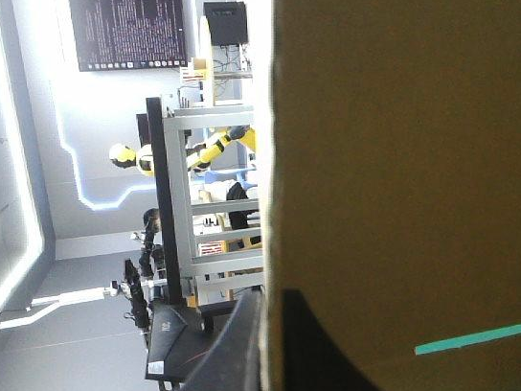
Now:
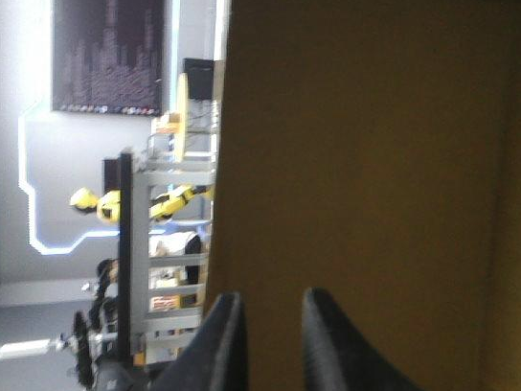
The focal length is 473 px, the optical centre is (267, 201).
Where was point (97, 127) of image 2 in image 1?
[126, 84]
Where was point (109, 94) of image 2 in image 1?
[133, 49]
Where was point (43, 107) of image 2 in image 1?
[72, 69]
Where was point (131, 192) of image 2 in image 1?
[163, 140]
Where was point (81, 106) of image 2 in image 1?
[108, 64]
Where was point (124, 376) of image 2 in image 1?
[177, 317]
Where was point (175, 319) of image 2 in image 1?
[223, 262]
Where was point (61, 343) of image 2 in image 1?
[115, 290]
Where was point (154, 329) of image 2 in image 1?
[203, 272]
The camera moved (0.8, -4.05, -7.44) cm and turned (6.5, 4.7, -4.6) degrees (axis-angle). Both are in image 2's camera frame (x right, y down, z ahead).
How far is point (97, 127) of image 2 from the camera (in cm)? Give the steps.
In image 1: (126, 84)
Lens distortion: small
Without the rotation = (126, 84) rotated by (-6.5, -4.7, 4.6) degrees = (94, 125)
Disparity in x = 94 - 97 = -3 px, too small to triangulate
Estimated depth ~ 543.5 cm
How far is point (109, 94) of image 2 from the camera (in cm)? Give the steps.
In image 1: (133, 49)
Lens distortion: small
Without the rotation = (133, 49) rotated by (-6.5, -4.7, 4.6) degrees = (105, 92)
Disparity in x = 105 - 109 = -4 px, too small to triangulate
Estimated depth ~ 538.2 cm
